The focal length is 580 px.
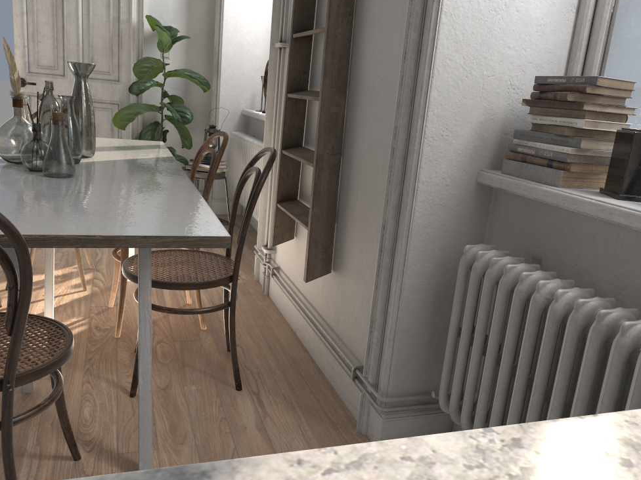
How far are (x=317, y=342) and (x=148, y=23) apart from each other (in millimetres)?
3723

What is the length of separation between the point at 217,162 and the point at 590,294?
1705 mm

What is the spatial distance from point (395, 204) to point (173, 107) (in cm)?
347

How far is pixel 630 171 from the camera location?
1.36 meters

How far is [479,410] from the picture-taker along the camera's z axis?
158cm

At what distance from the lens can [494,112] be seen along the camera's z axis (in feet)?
5.75

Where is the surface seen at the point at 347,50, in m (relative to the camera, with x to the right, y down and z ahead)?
(0.10, -0.71, 2.20)

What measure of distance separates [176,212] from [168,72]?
3603 mm

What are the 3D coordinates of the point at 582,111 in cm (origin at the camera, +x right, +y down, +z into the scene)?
(67, -33, 148)

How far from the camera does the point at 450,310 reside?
6.20 ft

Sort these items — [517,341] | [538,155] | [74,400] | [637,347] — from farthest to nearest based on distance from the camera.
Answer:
[74,400] → [538,155] → [517,341] → [637,347]

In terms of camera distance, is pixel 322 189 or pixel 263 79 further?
pixel 263 79

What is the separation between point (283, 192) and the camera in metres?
2.80

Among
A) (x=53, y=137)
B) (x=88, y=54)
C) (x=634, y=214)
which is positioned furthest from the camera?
(x=88, y=54)

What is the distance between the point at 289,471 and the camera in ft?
0.93

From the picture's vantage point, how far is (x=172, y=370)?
2.34m

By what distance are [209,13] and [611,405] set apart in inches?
193

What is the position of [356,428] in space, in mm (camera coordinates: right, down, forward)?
(128, 661, 2028)

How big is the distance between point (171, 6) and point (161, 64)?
24.2 inches

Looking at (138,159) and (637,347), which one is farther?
(138,159)

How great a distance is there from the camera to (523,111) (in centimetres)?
178

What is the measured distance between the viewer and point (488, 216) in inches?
72.6

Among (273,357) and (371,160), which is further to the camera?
(273,357)
